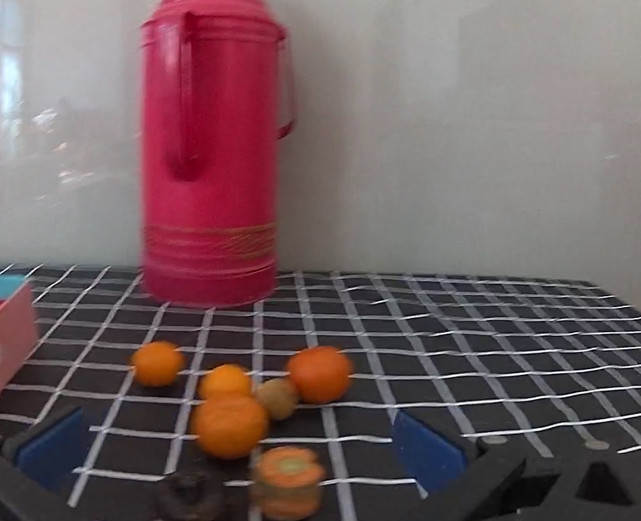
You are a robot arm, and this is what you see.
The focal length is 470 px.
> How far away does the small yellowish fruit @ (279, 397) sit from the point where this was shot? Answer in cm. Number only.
27.5
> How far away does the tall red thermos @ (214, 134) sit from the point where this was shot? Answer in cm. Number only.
40.8
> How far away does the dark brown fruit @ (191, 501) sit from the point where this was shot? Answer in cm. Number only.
18.0
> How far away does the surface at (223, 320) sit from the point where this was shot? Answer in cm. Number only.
42.2
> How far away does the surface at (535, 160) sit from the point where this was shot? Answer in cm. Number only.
61.2
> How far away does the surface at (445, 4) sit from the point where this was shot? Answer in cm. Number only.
54.5
